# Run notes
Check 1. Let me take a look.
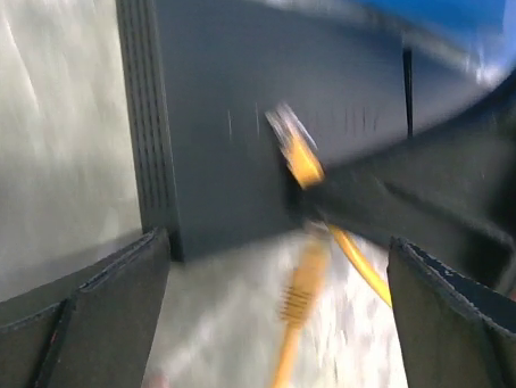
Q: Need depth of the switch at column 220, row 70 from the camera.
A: It's about 16.4 cm away.
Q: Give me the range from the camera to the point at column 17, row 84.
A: I'd estimate 14.2 cm.
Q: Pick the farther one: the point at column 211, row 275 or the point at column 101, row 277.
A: The point at column 211, row 275 is the more distant one.
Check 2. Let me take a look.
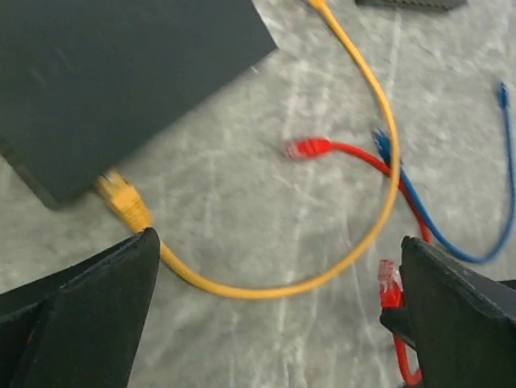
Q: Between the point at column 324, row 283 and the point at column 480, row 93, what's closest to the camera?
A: The point at column 324, row 283, by the look of it.
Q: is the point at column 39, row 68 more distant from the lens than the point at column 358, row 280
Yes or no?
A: No.
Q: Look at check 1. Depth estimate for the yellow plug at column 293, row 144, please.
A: Looks like 18.0 cm.
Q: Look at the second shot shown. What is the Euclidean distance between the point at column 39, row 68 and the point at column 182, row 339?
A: They're about 15.2 cm apart.
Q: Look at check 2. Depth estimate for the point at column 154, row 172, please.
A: Roughly 24.8 cm.
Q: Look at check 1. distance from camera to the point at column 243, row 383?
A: Approximately 20.2 cm.
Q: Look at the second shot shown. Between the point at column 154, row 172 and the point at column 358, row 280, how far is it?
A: ~18.0 cm
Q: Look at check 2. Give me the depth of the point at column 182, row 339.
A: 24.9 cm.
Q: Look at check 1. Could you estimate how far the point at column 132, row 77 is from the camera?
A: Roughly 15.8 cm.
